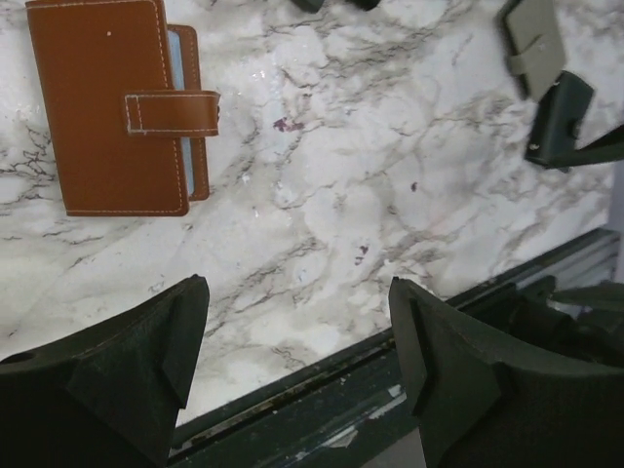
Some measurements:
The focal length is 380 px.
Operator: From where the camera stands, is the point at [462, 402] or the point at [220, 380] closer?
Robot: point at [462, 402]
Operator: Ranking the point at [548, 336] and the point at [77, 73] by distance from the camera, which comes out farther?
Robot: point at [548, 336]
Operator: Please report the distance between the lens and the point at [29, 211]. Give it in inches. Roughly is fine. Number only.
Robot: 8
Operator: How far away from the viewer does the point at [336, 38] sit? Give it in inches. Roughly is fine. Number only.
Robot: 11
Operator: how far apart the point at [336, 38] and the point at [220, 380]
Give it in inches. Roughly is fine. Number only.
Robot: 11
